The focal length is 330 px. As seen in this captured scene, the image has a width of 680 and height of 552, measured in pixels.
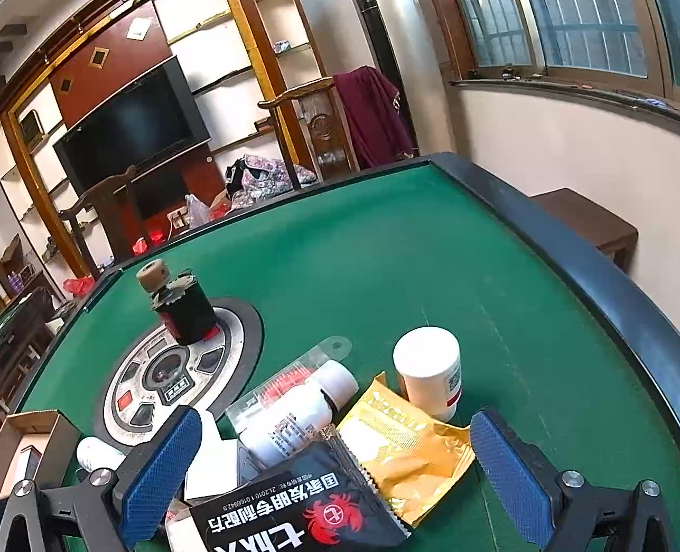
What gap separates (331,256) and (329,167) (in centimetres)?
93.2

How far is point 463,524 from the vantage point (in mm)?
118

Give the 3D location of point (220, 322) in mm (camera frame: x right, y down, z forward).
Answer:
(-131, 49, 334)

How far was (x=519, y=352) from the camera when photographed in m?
0.20

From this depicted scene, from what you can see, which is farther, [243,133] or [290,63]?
[243,133]

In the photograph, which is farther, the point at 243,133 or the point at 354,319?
the point at 243,133

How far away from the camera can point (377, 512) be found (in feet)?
0.41

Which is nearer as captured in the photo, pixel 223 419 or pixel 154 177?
pixel 223 419

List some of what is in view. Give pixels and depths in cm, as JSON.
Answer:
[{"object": "red crab emblem", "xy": [328, 522], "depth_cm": 11.6}, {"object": "upright white pill jar", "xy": [427, 372], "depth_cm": 14.3}, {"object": "grey round central dial", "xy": [171, 372], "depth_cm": 28.5}, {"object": "crumpled gold foil sachet", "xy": [403, 457], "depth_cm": 13.9}]

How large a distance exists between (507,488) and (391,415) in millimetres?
92

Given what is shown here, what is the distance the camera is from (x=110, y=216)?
975mm

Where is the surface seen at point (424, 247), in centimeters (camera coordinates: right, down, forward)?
(9.1, -3.2, 34.3)

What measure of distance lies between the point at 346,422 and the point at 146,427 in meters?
0.20

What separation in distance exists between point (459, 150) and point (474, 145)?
122 mm

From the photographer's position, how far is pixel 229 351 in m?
0.29

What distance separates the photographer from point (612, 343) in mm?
169

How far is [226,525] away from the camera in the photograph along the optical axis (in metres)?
0.11

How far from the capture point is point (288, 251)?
42.8cm
